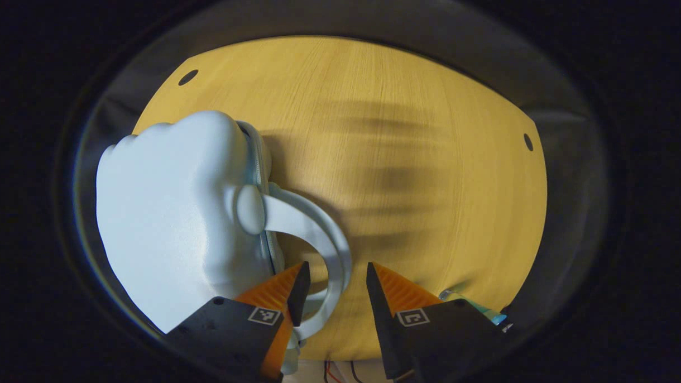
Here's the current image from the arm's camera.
Say the depth of the wooden table at <384, 158>. -> 8.4 inches
Guess how far the surface at <268, 71> is from the lens. -> 8.2 inches
how far away is the surface at <427, 125> from the camera in this shot -> 8.7 inches
Tell me the distance from the viewpoint to the surface at <456, 302>. -> 2.5 inches
Between the surface at <236, 160> and the surface at <300, 245>, which is at greater depth? -> the surface at <300, 245>
What's the spatial distance between the wooden table at <384, 158> and the surface at <351, 232>? -> 4.3 inches
How far into the scene is the surface at <302, 168>, counting from the camera? -> 8.0 inches
If I'm looking through this camera, how far away is the surface at <351, 232>? -> 8.1 inches
